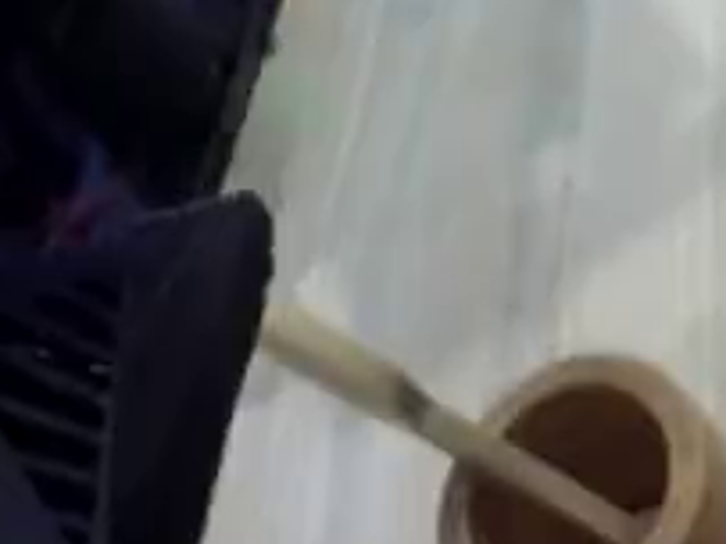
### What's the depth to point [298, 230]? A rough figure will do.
18 inches

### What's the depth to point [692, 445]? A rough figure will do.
9 inches

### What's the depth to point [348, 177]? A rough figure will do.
18 inches

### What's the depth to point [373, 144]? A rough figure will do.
18 inches

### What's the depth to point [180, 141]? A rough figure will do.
20 inches

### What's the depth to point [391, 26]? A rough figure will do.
19 inches

